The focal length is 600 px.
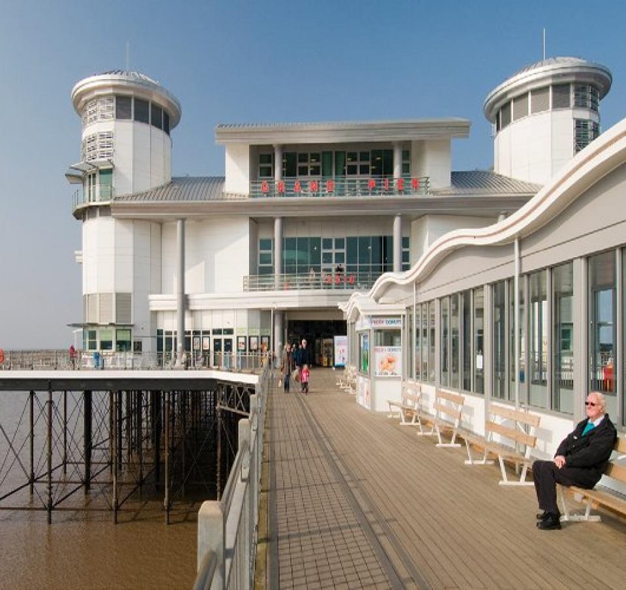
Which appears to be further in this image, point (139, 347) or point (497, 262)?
point (139, 347)

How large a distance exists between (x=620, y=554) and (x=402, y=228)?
31575mm

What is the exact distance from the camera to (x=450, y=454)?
369 inches

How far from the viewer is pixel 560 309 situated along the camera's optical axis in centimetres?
762

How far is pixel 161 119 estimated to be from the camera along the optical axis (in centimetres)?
3775

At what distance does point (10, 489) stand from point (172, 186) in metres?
20.3

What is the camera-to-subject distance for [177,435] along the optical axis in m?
31.0

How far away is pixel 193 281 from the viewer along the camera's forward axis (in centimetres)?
3628

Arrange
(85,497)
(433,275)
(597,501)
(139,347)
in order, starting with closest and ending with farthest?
(597,501) → (433,275) → (85,497) → (139,347)

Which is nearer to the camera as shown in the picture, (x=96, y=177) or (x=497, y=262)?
(x=497, y=262)

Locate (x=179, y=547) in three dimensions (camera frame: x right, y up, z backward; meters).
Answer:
(-3.53, -6.66, -15.89)

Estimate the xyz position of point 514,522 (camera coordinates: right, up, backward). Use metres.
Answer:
(1.95, -2.20, -5.81)

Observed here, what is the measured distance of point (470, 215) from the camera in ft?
114

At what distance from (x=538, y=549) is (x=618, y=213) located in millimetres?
3411

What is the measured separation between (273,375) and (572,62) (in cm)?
2564

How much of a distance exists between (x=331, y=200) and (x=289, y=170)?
491 centimetres

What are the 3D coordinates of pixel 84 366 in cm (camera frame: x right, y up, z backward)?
(-835, -261, -2195)

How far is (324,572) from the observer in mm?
4613

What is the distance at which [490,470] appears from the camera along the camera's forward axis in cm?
824

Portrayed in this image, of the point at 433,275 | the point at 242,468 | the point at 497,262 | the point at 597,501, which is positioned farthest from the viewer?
the point at 433,275

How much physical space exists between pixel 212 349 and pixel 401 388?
67.0ft

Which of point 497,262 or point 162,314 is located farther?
point 162,314

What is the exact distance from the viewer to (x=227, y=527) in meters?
2.69
